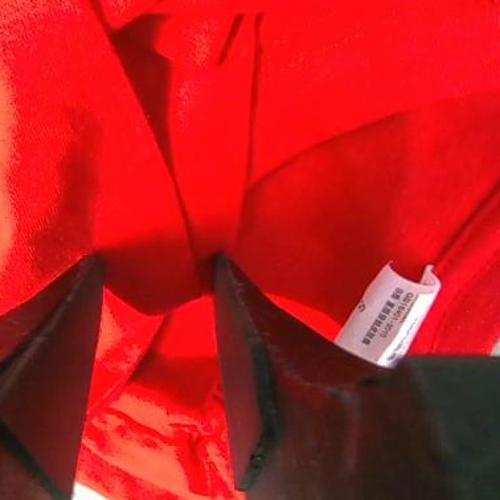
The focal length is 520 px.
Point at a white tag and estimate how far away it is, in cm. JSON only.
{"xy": [380, 331], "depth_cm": 11.8}
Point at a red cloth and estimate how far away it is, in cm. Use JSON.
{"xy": [3, 83], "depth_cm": 11.7}
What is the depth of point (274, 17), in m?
0.11
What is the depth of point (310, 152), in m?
0.12
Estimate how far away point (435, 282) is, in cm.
11.6
